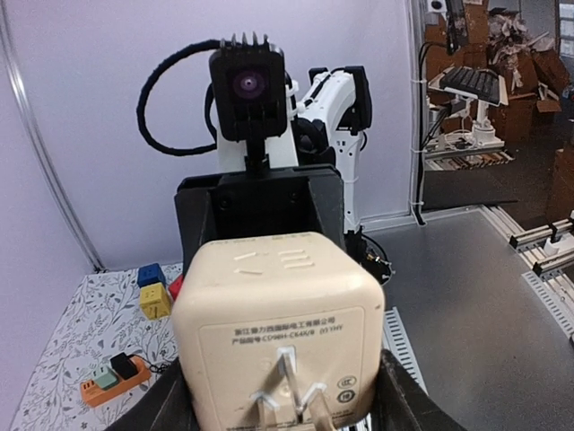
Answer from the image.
Input: what in-plane offset gets the end effector aligned with the beige cube plug adapter seen at (260,300) in the wrist cam view
Give it in inches. Leave out the unit. Positive means right and up.
Output: [-0.2, +1.5]
